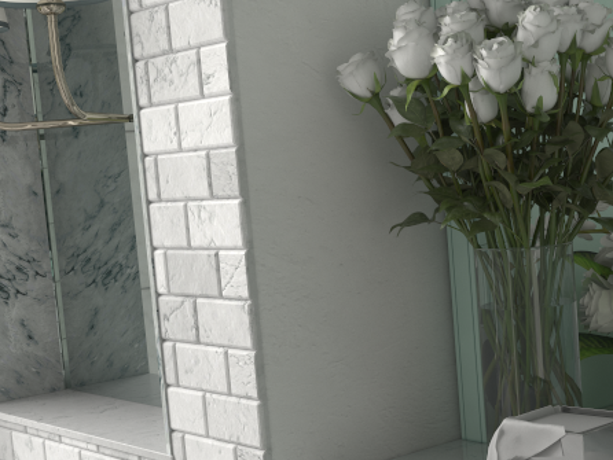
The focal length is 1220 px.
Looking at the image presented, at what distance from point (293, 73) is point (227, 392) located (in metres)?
0.44

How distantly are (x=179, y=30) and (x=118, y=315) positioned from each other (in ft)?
2.47

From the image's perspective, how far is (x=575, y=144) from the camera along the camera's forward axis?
1500 mm

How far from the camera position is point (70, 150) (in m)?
2.34

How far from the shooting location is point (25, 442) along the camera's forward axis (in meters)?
2.20

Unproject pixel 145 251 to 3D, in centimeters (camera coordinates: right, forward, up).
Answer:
(-28, 216, -4)

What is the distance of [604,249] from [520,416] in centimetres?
39

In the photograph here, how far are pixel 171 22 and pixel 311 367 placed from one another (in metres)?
0.50

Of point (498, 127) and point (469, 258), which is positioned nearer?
point (498, 127)

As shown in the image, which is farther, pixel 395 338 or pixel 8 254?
pixel 8 254

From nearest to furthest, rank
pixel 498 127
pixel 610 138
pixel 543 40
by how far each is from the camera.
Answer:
pixel 543 40 → pixel 498 127 → pixel 610 138

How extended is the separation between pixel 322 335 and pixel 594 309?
379mm

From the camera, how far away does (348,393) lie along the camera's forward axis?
5.56 ft

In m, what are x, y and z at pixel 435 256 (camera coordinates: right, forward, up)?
(0.19, 1.80, -0.04)

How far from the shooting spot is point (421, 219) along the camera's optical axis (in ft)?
5.36

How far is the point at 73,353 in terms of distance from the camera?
2.42 metres

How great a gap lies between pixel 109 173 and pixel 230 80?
0.70 meters

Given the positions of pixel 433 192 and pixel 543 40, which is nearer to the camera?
pixel 543 40

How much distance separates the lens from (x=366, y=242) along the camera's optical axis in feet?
5.64

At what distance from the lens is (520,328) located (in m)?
1.53

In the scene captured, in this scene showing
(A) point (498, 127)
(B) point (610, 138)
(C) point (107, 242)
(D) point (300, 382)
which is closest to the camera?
(A) point (498, 127)

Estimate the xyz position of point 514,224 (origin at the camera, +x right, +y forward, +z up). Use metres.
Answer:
(0.26, 1.53, 0.01)

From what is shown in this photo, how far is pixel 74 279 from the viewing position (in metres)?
2.38
